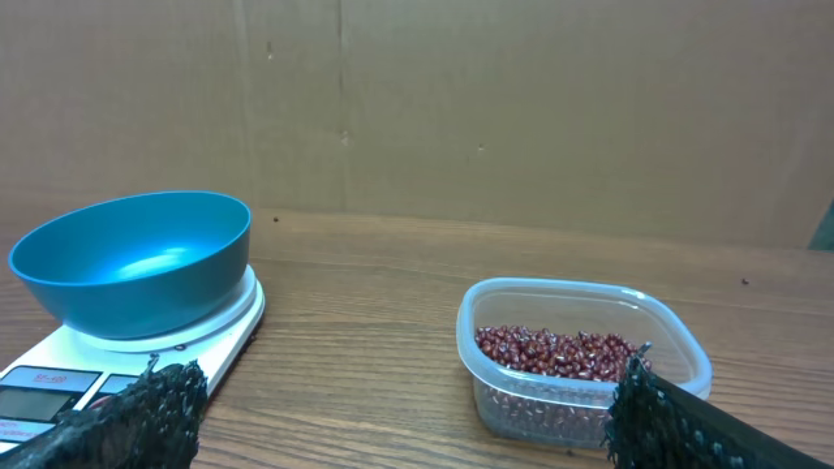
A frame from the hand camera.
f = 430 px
**Question:** Quick one: depth of the scale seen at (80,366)?
**Answer:** 31.2 cm.

**Question:** Relative to my fingertips, how far to the side is the scale?
**Answer:** Left: 24.9 cm.

**Question:** How far forward is the blue bowl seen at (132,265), measured from the fingertips along where the gripper points?
**Answer:** 27.3 cm.

**Question:** teleop check: sideways distance from claw to the blue bowl?
**Answer:** Left: 26.7 cm.

